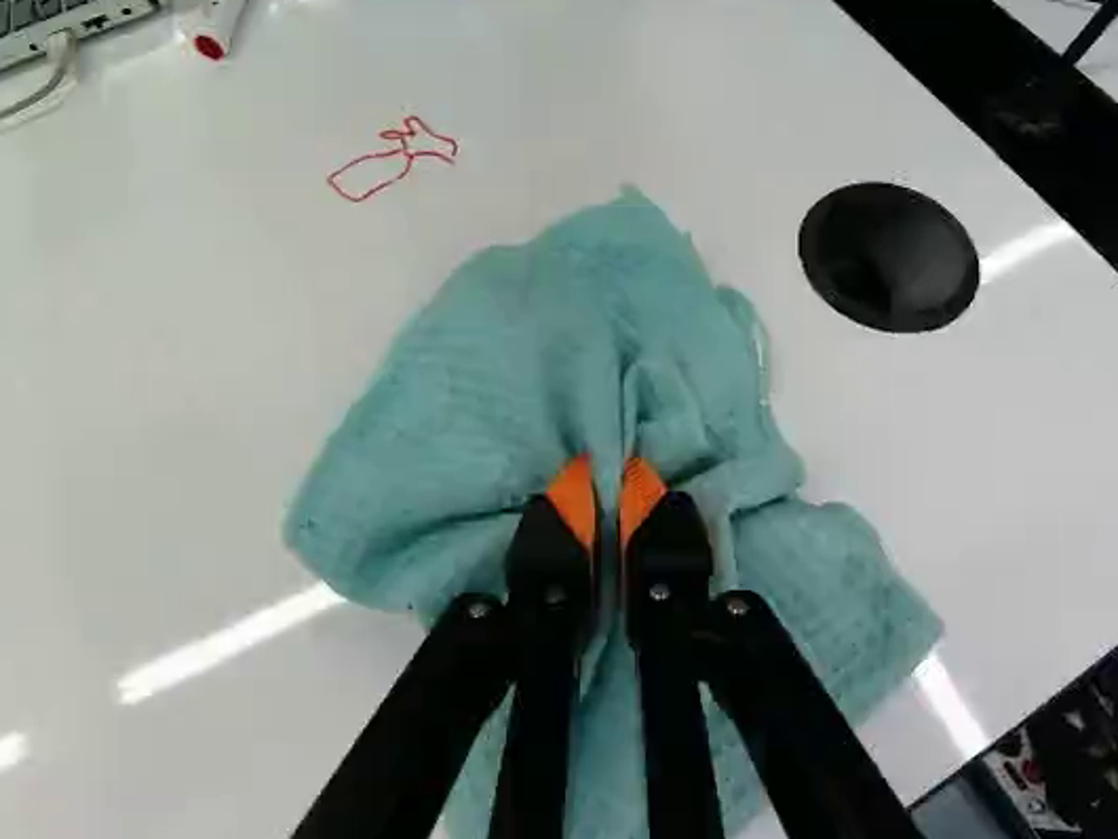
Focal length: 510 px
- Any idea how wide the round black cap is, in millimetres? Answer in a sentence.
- The breadth of the round black cap is about 90 millimeters.
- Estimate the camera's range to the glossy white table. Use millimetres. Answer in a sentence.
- From where the picture was taken, the glossy white table is about 228 millimeters away.
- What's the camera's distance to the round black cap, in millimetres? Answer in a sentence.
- Relative to the camera, the round black cap sits at a depth of 252 millimeters.
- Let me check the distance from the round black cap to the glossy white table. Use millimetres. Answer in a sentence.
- The actual distance between the round black cap and the glossy white table is close to 370 millimeters.
